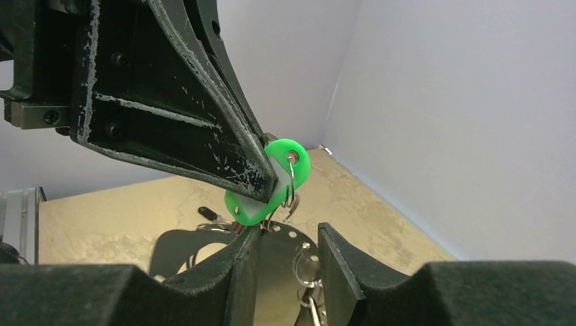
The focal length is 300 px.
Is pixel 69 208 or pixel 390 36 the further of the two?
pixel 390 36

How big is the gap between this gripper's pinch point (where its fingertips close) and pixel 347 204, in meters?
0.61

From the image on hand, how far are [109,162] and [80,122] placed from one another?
23.89 inches

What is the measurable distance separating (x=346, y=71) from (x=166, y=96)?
79.3 centimetres

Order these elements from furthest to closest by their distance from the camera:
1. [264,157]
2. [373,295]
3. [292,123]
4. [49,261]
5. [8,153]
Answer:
[292,123], [8,153], [49,261], [264,157], [373,295]

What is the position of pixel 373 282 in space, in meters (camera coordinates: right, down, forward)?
(0.018, 0.027, 0.068)

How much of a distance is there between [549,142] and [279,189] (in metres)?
0.59

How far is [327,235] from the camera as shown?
11.9cm

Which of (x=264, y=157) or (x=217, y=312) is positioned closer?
(x=217, y=312)

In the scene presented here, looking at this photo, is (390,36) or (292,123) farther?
(292,123)

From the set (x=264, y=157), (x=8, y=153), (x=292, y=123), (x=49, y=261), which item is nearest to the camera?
(x=264, y=157)

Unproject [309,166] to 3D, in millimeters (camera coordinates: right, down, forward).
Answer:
(7, 0, 124)

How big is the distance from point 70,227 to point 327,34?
2.343 feet

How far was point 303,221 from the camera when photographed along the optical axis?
0.66m

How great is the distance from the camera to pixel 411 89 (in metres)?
0.69

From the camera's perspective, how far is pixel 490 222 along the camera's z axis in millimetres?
601

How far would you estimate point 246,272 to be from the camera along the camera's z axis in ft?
0.34

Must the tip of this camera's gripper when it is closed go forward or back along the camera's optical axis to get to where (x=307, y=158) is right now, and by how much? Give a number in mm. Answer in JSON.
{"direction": "back", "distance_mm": 26}

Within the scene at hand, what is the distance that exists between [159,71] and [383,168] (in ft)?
2.44

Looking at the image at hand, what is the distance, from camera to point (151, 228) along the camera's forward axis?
1.847 ft

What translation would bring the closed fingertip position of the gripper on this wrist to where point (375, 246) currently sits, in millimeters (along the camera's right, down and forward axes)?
(181, 147, 491)

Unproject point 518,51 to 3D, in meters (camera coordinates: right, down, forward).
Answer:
(0.397, -0.203, 0.514)

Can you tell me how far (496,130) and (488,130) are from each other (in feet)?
0.04

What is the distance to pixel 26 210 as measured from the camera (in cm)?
53.9

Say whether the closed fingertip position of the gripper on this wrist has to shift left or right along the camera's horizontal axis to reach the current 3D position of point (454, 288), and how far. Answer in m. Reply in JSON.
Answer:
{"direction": "right", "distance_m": 0.020}

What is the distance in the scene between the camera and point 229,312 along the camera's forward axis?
0.08 meters

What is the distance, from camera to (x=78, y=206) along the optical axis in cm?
57.6
